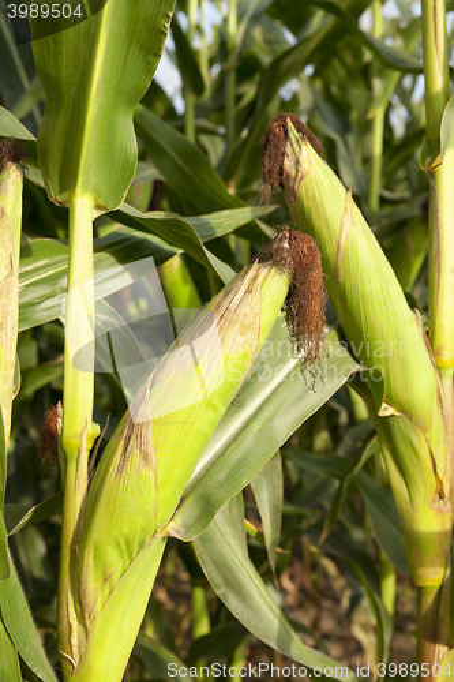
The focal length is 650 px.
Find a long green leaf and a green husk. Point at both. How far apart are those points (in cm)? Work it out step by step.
Long green leaf: at (55, 270), depth ≈ 45.5 cm
Green husk: at (379, 353), depth ≈ 41.2 cm
Offset across the image ≈ 22.5 cm
Depth offset = 45.5 − 41.2 = 4.3 cm
Straight-line distance = √(offset across the image² + depth offset²) = √(22.5² + 4.3²) = 22.9 cm
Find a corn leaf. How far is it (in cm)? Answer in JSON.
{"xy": [270, 502], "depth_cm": 46.2}
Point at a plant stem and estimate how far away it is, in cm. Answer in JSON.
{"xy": [75, 409], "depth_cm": 35.1}
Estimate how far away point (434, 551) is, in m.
0.42
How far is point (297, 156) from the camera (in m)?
0.40
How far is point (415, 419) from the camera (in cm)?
41.7
